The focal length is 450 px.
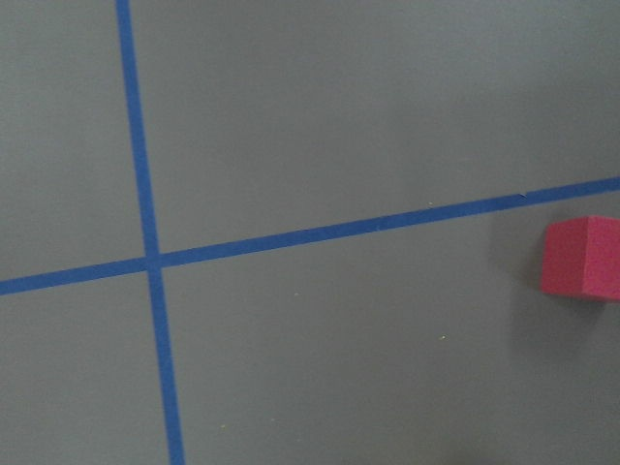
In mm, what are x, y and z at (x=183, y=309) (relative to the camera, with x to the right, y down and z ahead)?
(-88, 52, 313)

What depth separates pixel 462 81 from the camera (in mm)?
331

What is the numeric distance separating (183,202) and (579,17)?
12.85 inches

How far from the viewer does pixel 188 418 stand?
0.31 metres

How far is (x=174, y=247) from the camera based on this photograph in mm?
317

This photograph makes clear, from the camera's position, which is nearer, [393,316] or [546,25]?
[393,316]

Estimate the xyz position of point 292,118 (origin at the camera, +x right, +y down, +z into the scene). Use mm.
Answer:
(-13, -84, 326)

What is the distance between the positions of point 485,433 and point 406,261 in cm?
13.0

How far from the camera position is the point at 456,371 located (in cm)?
31.3

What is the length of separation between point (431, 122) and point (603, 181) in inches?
5.23

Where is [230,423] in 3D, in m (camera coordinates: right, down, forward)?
(-0.055, 0.129, 0.307)

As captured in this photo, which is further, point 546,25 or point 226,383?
point 546,25

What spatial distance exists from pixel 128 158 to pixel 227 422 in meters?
0.20

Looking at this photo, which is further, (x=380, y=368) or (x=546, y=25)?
(x=546, y=25)

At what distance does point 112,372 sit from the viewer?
1.013 ft

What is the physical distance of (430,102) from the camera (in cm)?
32.9

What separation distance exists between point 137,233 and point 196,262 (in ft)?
0.15

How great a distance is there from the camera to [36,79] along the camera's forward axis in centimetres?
32.5

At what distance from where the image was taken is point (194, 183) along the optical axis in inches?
12.63

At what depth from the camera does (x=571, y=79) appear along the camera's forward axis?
13.12 inches

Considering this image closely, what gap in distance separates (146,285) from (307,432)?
15.1 cm
